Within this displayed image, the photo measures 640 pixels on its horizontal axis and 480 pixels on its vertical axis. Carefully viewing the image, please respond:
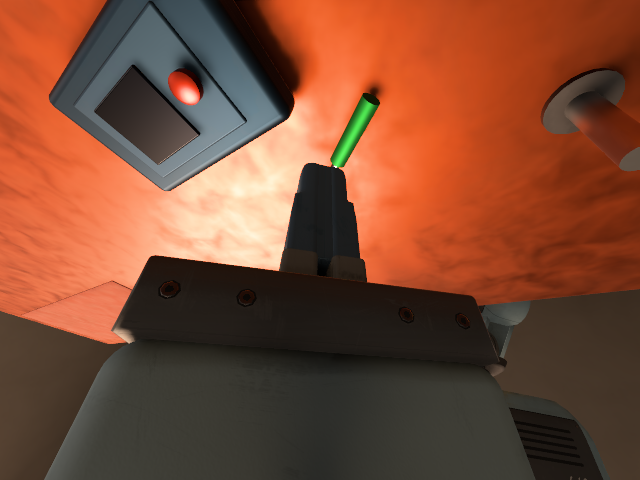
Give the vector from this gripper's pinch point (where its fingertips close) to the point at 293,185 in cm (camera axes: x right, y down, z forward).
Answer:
(-3.6, -5.4, 22.5)

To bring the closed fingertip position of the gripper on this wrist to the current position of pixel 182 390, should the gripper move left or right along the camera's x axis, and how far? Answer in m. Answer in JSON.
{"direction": "left", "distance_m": 0.024}

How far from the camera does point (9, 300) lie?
3.285 feet

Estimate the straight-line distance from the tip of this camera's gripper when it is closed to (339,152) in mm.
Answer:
174

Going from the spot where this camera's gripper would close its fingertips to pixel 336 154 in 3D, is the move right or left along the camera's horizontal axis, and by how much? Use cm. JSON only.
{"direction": "right", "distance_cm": 2.1}

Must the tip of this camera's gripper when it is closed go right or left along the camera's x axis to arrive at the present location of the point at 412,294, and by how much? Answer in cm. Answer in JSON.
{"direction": "right", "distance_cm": 2.9}

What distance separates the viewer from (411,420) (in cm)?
5.3

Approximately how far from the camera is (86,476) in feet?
0.126

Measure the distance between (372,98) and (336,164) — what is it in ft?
0.257

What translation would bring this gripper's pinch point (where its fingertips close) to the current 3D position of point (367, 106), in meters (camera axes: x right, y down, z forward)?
(0.047, -0.105, 0.109)

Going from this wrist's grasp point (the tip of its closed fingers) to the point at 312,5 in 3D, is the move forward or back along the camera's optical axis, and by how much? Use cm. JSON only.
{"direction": "forward", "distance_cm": 7.5}

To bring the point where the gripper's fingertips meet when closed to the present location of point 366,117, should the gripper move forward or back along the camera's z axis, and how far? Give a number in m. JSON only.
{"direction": "forward", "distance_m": 0.118}

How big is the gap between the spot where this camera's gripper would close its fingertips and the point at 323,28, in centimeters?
18.1

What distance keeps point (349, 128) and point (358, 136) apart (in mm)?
13

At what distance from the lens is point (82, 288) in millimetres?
788

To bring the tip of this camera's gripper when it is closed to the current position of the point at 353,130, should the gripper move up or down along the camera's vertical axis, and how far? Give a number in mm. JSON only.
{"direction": "up", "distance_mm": 91}

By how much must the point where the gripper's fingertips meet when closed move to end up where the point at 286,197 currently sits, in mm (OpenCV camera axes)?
(-49, -40, 245)

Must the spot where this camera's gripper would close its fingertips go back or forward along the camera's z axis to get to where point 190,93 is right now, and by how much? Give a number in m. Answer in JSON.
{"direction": "forward", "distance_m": 0.079}

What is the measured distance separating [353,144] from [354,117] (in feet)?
0.094

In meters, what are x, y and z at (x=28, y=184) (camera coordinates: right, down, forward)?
(-0.499, -0.095, 0.426)
